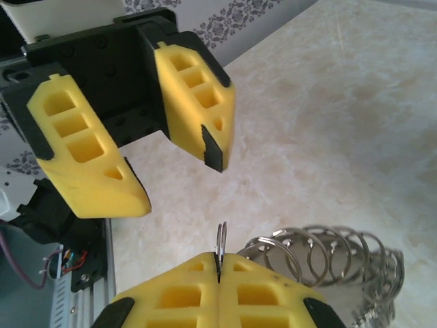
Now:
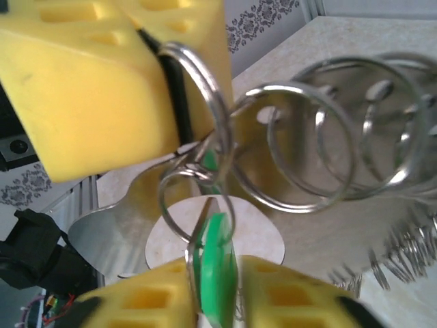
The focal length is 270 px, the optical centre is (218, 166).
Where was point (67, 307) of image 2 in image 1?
[81, 260]
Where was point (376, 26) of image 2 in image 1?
[383, 12]
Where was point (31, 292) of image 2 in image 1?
[51, 246]
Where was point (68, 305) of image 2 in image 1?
[82, 259]
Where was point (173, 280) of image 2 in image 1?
on the gripper
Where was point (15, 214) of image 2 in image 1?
[34, 183]
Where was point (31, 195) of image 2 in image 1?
hidden
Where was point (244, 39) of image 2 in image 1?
[251, 16]
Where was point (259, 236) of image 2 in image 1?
[244, 214]
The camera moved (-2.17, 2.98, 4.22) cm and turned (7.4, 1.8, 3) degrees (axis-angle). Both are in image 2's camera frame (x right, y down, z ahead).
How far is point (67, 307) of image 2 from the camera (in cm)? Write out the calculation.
Match in image 1: (81, 260)
Lens distortion: small
Without the rotation = (81, 260) rotated by (-7.4, -1.8, -3) degrees = (68, 311)
Disparity in y = 311 - 307 = 4 px, too small to triangulate
Estimated depth ≈ 40.9 cm
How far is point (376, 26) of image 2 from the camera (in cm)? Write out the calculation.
Match in image 1: (383, 12)
Lens distortion: small
Without the rotation = (383, 12) rotated by (-7.4, -1.8, -3) degrees = (355, 50)
Disparity in y = 50 - 26 = 24 px
Pixels from centre = 50 - 166 = -116 px
Depth = (focal length * move down - pixels from centre * move ahead) / disparity = (270 * 2.98 - (-116) * 4.22) / 24 = (804.6 - (-489.52)) / 24 = 1294.12 / 24 = 53.9 cm
